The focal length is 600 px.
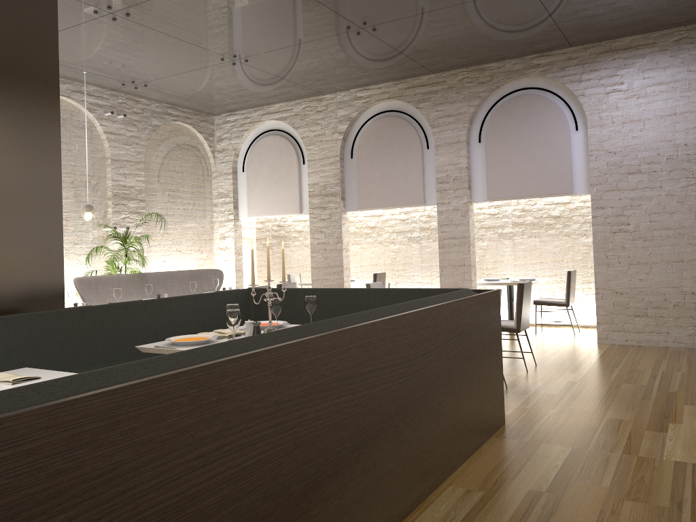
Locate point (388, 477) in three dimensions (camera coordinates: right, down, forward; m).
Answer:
(0.19, 1.12, 2.78)

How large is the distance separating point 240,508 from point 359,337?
0.90m

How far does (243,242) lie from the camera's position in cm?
1212

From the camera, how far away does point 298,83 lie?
9104mm

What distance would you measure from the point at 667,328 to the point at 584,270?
6.56 feet

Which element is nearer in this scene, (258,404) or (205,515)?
(205,515)

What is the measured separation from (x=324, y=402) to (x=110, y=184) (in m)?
7.53

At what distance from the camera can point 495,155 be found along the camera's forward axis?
849 cm

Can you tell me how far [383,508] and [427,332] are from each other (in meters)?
0.92

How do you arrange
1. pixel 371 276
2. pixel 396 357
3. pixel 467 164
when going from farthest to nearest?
pixel 371 276
pixel 467 164
pixel 396 357

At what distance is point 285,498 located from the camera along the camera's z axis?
2107mm

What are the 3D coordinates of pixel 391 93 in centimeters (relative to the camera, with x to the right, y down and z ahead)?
(66, -218, 923)

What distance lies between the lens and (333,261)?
32.0 feet

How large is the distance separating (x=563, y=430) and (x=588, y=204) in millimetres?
5736

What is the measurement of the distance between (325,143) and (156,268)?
3.36 m

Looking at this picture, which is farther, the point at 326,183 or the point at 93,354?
the point at 326,183

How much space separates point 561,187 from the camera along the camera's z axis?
8034 mm

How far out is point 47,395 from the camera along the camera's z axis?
150cm

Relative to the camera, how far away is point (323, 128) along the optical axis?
9.85m

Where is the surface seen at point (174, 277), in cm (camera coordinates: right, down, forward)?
(-253, 61, 877)

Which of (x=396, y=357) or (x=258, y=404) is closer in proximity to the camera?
(x=258, y=404)

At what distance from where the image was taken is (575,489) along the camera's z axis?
3.19m

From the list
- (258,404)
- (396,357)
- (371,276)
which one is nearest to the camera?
(258,404)
